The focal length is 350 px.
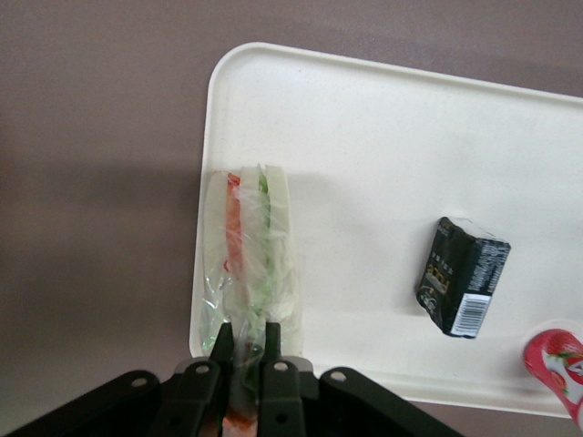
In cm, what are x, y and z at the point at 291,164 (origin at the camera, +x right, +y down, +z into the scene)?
(-0.2, -4.3, 26.0)

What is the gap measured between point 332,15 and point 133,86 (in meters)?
0.14

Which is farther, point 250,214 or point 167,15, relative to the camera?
point 167,15

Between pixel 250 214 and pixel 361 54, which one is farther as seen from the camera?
pixel 361 54

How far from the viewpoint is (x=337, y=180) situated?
0.26 meters

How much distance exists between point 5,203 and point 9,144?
47 mm

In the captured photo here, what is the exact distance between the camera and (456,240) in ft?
0.79

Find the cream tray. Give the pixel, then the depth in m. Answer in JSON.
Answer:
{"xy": [383, 146], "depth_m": 0.256}

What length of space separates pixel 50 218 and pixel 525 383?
1.421 ft

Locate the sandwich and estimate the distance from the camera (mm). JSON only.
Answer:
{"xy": [250, 246], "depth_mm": 172}

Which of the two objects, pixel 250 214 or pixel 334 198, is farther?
pixel 334 198

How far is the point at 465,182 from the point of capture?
26.5cm

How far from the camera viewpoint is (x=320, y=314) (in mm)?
298

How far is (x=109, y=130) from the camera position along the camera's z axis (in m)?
0.26

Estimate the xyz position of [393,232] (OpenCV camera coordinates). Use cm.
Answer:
(7.8, 0.7, 27.7)

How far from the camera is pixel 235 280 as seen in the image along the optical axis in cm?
16.5

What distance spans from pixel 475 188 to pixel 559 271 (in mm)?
106

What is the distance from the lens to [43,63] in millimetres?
241

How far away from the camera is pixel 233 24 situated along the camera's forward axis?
234mm
